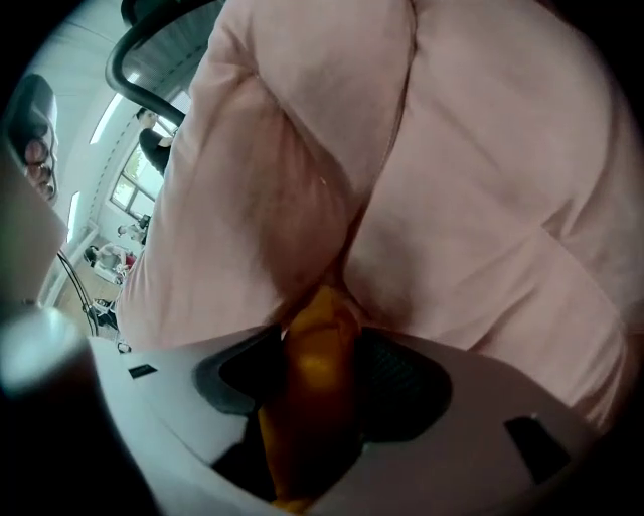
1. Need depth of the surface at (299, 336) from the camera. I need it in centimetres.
8.3 centimetres.
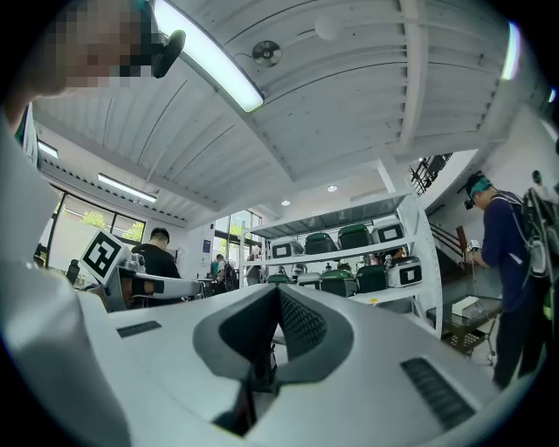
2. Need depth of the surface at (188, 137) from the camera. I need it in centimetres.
131.3 centimetres.
